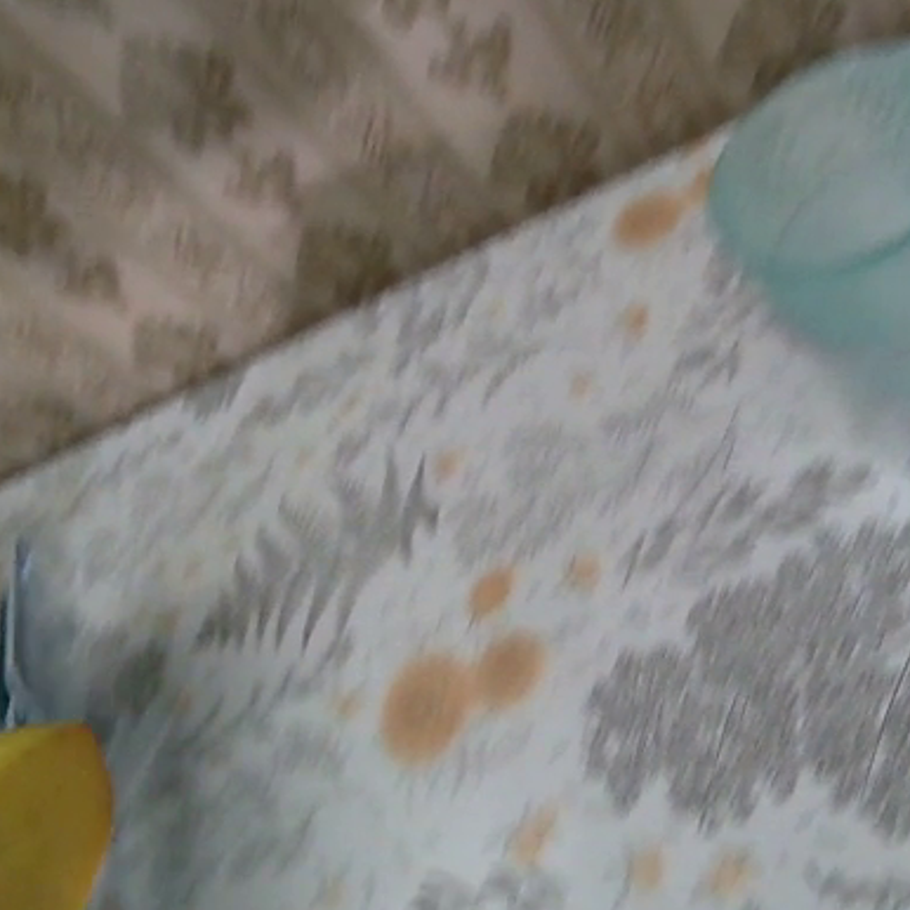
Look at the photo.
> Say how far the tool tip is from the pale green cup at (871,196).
20.9 cm
